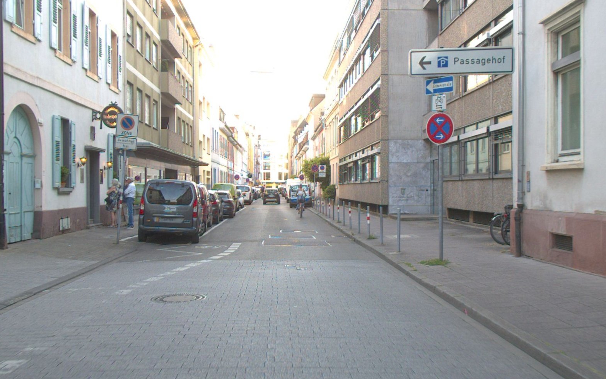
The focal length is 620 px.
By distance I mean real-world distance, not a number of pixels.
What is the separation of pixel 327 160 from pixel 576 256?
166 feet

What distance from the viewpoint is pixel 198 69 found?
1893 inches

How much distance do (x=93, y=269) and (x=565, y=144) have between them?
9567mm

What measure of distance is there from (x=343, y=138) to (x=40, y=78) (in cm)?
3277

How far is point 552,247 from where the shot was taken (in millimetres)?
11702

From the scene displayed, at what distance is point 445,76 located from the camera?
14256 mm

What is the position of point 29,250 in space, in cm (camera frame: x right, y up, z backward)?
(-630, -134, -1434)

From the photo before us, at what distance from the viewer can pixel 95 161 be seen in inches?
868

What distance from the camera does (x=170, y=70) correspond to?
3928cm

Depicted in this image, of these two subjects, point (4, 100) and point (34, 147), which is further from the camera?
point (34, 147)

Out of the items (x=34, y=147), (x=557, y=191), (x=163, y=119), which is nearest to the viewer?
(x=557, y=191)

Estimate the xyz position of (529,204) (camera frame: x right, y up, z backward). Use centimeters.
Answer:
(450, -28, -1242)

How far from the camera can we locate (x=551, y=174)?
1182 cm

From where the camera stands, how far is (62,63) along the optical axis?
18.5 m

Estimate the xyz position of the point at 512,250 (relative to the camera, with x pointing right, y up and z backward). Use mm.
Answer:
(4553, -1269, -13600)

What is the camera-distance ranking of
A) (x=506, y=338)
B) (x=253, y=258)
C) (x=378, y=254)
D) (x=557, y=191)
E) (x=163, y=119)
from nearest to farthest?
(x=506, y=338)
(x=557, y=191)
(x=253, y=258)
(x=378, y=254)
(x=163, y=119)

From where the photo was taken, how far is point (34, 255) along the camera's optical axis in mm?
13798

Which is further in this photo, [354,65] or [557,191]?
[354,65]

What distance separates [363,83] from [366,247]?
21411 mm

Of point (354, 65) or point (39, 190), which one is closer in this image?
point (39, 190)

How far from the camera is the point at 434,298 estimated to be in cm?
897

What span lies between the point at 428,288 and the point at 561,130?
13.9 ft

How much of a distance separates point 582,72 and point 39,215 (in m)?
13.7
